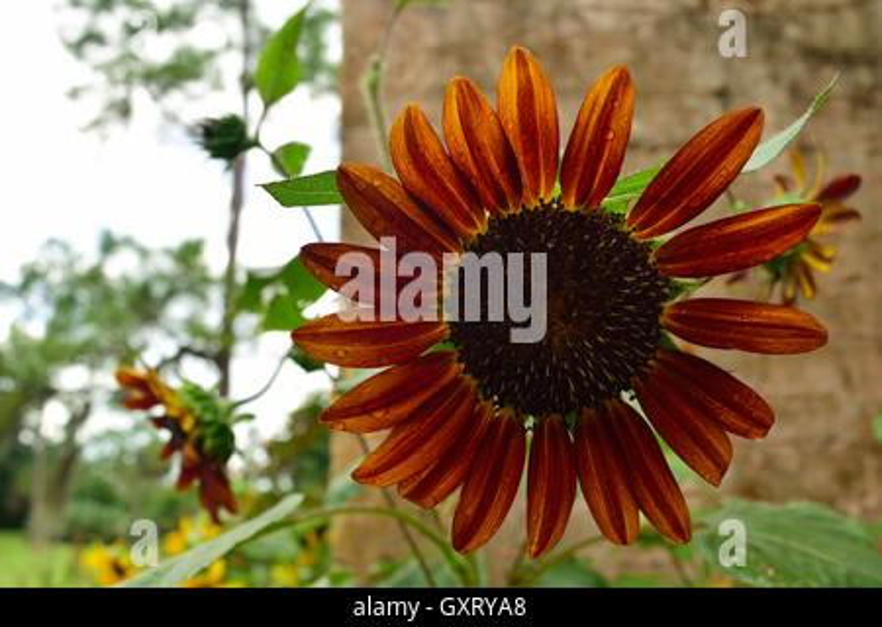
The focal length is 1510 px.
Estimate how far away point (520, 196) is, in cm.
34.7
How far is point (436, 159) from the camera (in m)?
0.34
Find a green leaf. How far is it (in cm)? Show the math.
Pixel: (751, 165)
Endpoints: (602, 204), (837, 79)
Size in pixels = √((837 - 602)² + (204 - 79)²) = 266 px
Actual size ≈ 6.2 cm
Distance = focal length · actual size / size in pixels = 1510 · 6.2 / 266 = 35.2 cm
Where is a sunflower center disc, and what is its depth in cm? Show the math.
Pixel: (575, 310)
Endpoints: (520, 410), (614, 218)
Size in pixels = √((614 - 520)² + (410 - 218)²) = 214 px
Actual size ≈ 5.0 cm
Distance = focal length · actual size / size in pixels = 1510 · 5.0 / 214 = 35.3 cm
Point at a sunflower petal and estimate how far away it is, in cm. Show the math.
Pixel: (735, 241)
Endpoints: (657, 263), (820, 214)
Size in pixels = √((820 - 657)² + (263 - 214)²) = 170 px
Actual size ≈ 3.8 cm
Distance = focal length · actual size / size in pixels = 1510 · 3.8 / 170 = 33.8 cm
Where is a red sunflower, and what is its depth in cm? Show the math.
Pixel: (587, 314)
Endpoints: (473, 549), (618, 67)
Size in pixels = √((618 - 473)² + (549 - 67)²) = 503 px
Actual size ≈ 11.5 cm
Distance = focal length · actual size / size in pixels = 1510 · 11.5 / 503 = 34.5 cm
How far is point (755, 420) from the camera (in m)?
0.34
